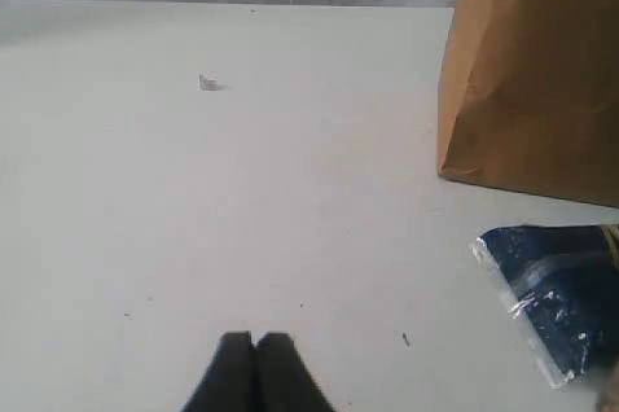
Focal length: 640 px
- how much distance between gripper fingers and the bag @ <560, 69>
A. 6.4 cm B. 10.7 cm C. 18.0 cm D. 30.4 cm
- D.
